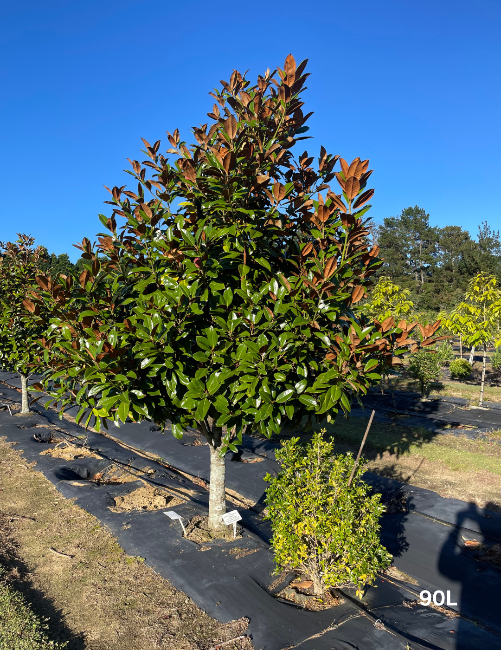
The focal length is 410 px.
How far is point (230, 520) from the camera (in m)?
5.059
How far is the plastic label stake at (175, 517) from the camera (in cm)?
522.7
